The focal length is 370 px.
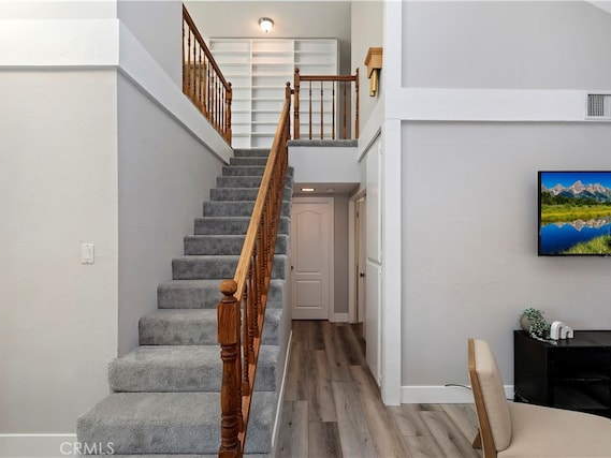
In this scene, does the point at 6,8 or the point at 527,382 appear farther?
the point at 527,382

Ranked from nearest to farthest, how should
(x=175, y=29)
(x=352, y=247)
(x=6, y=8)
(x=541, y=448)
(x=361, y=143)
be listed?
(x=541, y=448), (x=6, y=8), (x=175, y=29), (x=361, y=143), (x=352, y=247)

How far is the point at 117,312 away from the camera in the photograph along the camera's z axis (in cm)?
224

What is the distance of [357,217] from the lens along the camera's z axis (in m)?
5.72

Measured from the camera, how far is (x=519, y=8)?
2910 mm

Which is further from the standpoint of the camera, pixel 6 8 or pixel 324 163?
pixel 324 163

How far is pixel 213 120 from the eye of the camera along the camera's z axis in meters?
4.45

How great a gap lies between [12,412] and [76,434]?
1.74 ft

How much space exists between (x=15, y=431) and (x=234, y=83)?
5.86 meters

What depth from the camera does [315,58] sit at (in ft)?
21.6

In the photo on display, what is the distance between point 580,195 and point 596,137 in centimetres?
57

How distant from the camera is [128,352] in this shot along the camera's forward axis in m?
2.35

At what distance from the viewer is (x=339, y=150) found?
4726 mm

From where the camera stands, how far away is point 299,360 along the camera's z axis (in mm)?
4075

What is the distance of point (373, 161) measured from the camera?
3.57m

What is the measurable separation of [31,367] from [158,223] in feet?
3.92

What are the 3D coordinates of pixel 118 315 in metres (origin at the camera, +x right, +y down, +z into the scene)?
(-1.14, 0.53, 2.25)

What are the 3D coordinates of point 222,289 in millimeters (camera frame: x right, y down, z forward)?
(-341, 248, 1510)

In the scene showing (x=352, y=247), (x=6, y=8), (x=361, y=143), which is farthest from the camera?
(x=352, y=247)

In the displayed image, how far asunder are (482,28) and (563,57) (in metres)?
0.69

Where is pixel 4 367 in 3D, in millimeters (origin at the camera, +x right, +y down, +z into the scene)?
(-1793, 826, 2198)

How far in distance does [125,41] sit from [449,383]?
11.2ft

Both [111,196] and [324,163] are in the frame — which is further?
[324,163]
